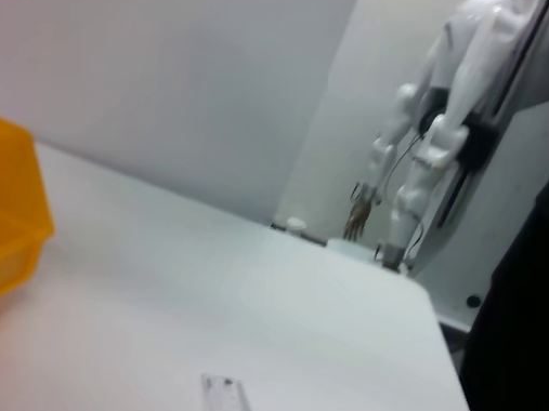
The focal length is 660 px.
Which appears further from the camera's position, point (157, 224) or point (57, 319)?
point (157, 224)

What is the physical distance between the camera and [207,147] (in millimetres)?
787

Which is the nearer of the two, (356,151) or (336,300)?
(336,300)

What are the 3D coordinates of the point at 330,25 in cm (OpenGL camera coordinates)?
(6.3, 20.2, -74.5)

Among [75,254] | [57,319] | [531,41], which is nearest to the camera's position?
[57,319]

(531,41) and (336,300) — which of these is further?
(531,41)

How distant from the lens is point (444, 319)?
1.95 meters

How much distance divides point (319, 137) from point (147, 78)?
1755 millimetres

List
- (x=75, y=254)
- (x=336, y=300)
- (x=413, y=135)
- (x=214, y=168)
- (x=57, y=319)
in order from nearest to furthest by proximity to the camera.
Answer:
(x=57, y=319) < (x=75, y=254) < (x=336, y=300) < (x=214, y=168) < (x=413, y=135)

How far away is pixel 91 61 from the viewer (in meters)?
0.76

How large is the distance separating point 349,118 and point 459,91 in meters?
0.74

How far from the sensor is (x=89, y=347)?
44.9 cm

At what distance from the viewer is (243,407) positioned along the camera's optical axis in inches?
17.52

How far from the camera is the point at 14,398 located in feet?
1.25

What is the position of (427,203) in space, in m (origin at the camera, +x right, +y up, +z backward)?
(0.407, 0.004, -1.783)

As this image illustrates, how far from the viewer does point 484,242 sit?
1975mm

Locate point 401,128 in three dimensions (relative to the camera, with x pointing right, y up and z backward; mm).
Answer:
(426, 261, -2248)

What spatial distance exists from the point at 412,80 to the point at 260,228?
1769 mm

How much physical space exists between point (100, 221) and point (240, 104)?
8.99 inches

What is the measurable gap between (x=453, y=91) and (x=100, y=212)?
51.81 inches

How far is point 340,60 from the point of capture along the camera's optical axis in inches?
94.68

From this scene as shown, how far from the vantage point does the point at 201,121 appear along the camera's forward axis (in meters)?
0.78

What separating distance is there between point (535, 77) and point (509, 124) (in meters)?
0.14
